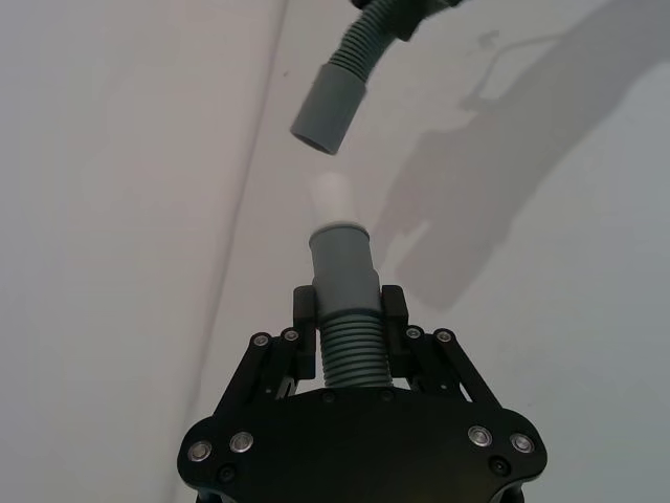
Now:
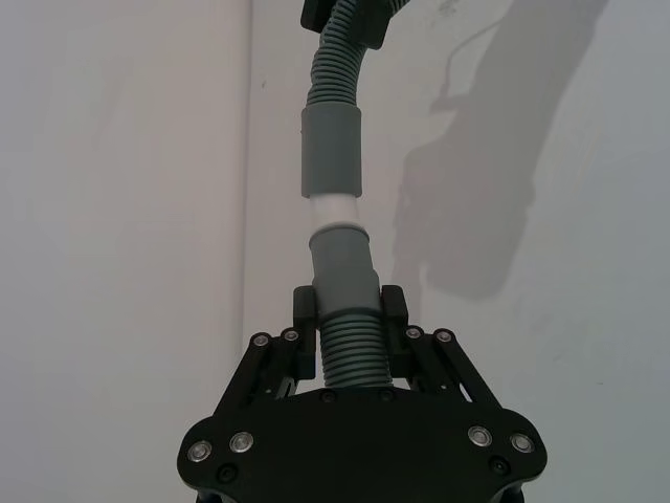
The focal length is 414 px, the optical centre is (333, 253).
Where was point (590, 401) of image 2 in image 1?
[565, 469]
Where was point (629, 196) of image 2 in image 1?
[645, 281]
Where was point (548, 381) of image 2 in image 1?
hidden
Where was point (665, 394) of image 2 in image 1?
[641, 481]
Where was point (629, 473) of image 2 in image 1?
out of view
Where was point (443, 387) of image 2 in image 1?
on the gripper
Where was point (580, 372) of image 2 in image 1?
[561, 438]
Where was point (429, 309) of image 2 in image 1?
hidden
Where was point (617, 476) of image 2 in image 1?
out of view
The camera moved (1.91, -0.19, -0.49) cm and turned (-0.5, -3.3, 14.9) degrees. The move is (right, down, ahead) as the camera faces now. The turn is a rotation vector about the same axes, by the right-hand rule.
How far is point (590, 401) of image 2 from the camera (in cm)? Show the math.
Same point in image 1: (565, 469)
Lens distortion: small
Without the rotation = (565, 469) rotated by (0.5, 3.3, -14.9) degrees = (646, 400)
Disparity in x = 646 − 590 = 56 px
Pixels from centre = 646 − 333 = 313 px
Depth = (focal length × move right − pixels from centre × move ahead) / disparity = (414 × 1.91 − 313 × (-0.49)) / 56 = (790.74 − (-153.37)) / 56 = 944.11 / 56 = 16.9 cm
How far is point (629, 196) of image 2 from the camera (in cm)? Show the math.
Same point in image 1: (645, 281)
Lens distortion: small
Without the rotation = (645, 281) rotated by (0.5, 3.3, -14.9) degrees = (680, 190)
Disparity in x = 680 − 629 = 51 px
Pixels from centre = 680 − 333 = 347 px
Depth = (focal length × move right − pixels from centre × move ahead) / disparity = (414 × 1.91 − 347 × (-0.49)) / 51 = (790.74 − (-170.03)) / 51 = 960.77 / 51 = 18.8 cm
